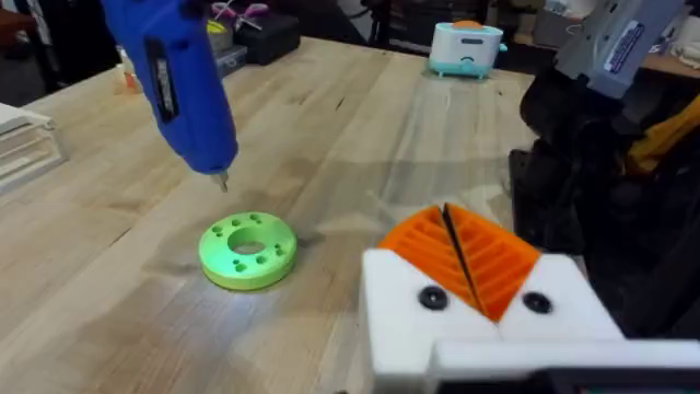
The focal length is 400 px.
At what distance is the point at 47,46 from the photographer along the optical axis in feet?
7.551

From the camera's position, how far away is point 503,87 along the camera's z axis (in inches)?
31.79

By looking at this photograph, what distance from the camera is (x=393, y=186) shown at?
1.618 feet

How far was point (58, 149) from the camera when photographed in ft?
1.534

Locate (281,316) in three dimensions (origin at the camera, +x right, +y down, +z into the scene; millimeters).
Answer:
(-54, 96, 330)

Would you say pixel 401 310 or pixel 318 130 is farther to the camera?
pixel 318 130

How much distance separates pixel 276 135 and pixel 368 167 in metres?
0.148

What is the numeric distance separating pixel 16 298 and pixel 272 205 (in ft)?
0.766

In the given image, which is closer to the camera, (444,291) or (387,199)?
(444,291)

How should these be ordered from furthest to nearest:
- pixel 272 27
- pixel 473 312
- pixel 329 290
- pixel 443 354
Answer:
pixel 272 27
pixel 329 290
pixel 473 312
pixel 443 354

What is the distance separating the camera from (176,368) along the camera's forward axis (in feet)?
0.944

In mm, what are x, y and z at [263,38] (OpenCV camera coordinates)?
(-160, -308, 757)

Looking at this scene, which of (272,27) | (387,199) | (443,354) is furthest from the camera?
(272,27)

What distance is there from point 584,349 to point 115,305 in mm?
340

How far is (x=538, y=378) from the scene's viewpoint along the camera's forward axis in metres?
0.091

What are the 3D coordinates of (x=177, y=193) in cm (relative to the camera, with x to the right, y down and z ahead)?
(-19.1, -0.9, 44.9)

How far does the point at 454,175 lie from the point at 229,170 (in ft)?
0.950

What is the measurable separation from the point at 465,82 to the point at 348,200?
1.582 feet

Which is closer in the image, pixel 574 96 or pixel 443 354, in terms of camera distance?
pixel 443 354

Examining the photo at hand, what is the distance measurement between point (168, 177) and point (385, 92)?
1.378 ft

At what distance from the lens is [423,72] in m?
0.836

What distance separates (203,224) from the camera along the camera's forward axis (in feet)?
1.343

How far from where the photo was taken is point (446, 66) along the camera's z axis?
2.675ft
